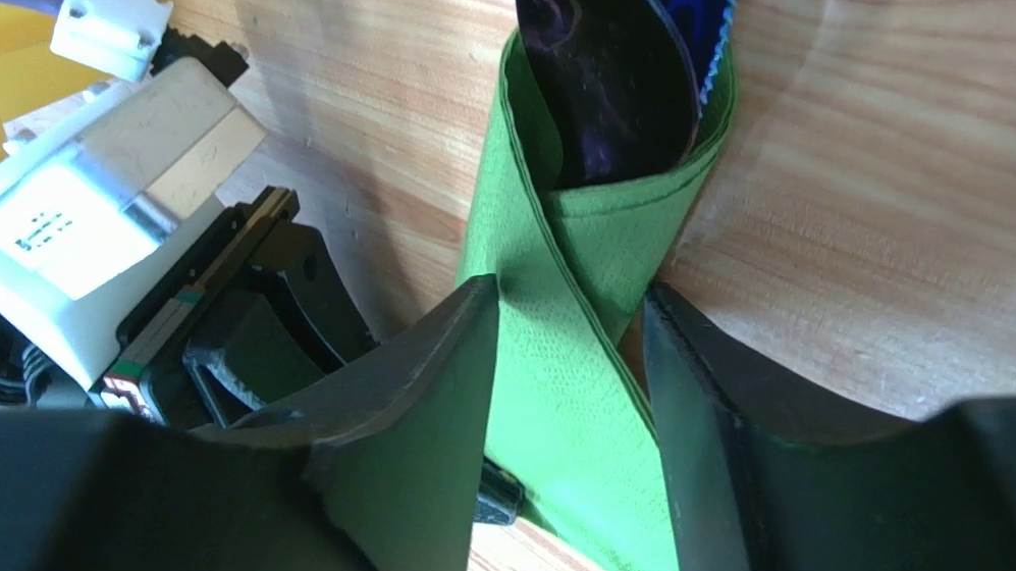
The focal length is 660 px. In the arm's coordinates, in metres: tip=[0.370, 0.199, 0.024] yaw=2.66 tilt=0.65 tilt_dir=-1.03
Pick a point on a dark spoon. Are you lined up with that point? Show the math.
Dark spoon: pixel (608, 50)
Spot straight below the gripper: (574, 292)
Error right in the image ~ 0.014 m
Error up in the image ~ 0.060 m
Image right, in the arm's axes = (cos(yaw), sin(yaw)) = (cos(2.66), sin(2.66)) = (-0.886, 0.463)
Image up, in the arm's axes = (-sin(yaw), cos(yaw)) = (-0.463, -0.886)
Move = error right * image right + error up * image up = 0.014 * (-0.886, 0.463) + 0.060 * (-0.463, -0.886) = (-0.040, -0.047) m
New position = tip + move = (0.370, 0.199) + (-0.040, -0.047) = (0.330, 0.152) m
Length of the move = sqrt((-0.040)**2 + (-0.047)**2) = 0.062 m
Lined up (within 0.02 m)? 0.062 >= 0.02, so no
